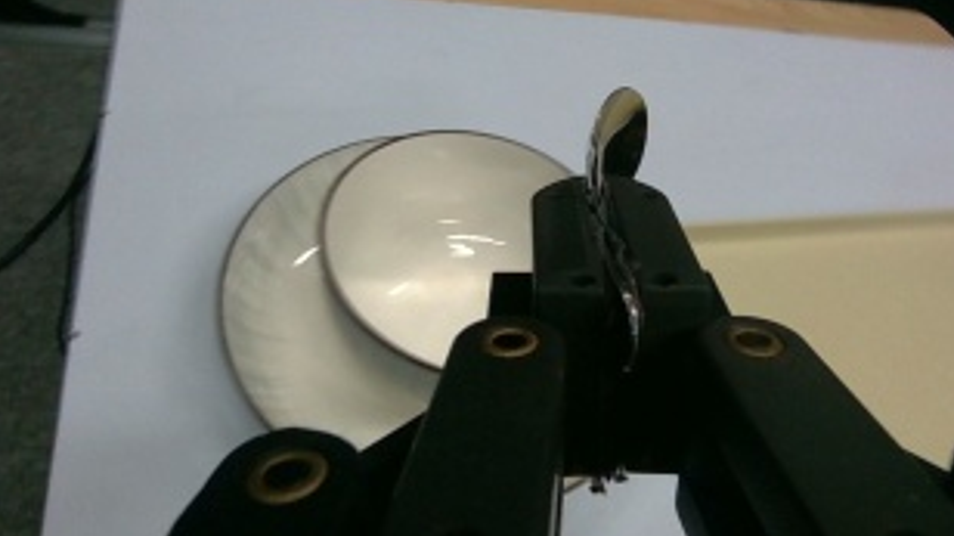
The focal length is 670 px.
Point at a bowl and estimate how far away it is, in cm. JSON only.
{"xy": [438, 243], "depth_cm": 28.8}
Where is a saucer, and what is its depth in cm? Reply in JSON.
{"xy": [280, 320], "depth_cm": 26.9}
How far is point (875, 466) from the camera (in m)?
0.055
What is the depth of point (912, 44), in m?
0.657
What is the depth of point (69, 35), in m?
1.176
